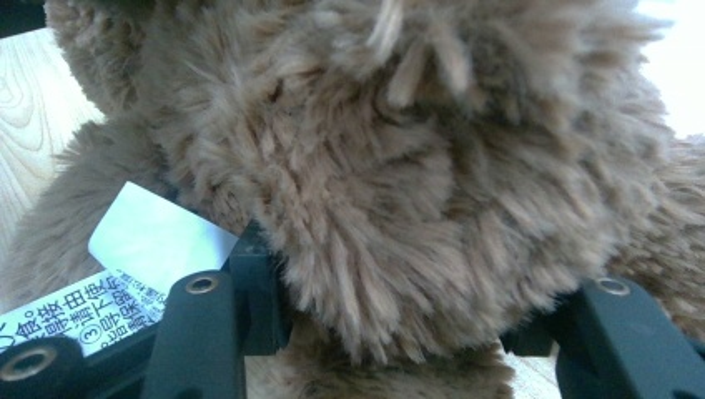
[INFO] distance the brown fur located at [399, 167] to pixel [326, 218]: 17 millimeters.
[INFO] viewer distance to the white printed label located at [150, 241]: 94 millimeters.
[INFO] viewer distance to the brown fur located at [399, 167]: 68 millimeters.
[INFO] depth of pixel [509, 190]: 65 millimeters.
[INFO] pixel [532, 113] camera depth: 62 millimeters.
